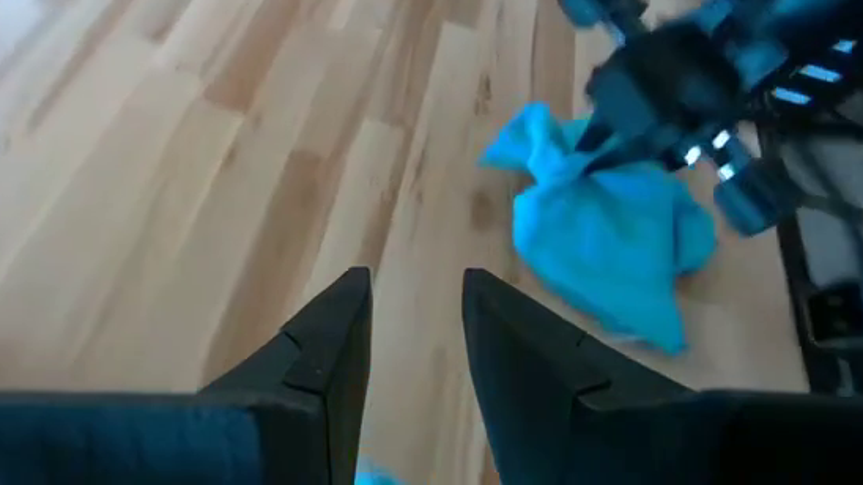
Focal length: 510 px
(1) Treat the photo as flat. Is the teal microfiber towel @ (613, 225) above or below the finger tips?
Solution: above
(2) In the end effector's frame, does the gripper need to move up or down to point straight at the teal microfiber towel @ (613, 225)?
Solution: down
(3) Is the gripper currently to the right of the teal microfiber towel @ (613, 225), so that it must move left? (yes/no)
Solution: no
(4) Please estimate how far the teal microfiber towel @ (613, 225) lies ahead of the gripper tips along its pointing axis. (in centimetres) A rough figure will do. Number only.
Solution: 26
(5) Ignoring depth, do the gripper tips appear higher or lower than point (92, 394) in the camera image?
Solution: higher
